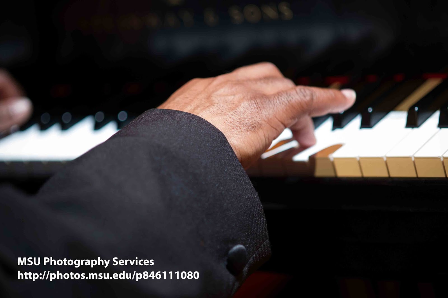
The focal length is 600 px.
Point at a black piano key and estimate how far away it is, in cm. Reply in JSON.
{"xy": [388, 101], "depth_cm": 53.1}
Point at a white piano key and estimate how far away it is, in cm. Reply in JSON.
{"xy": [370, 147], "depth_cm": 46.6}
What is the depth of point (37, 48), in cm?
69.5
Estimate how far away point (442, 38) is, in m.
0.550
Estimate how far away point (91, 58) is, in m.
0.680
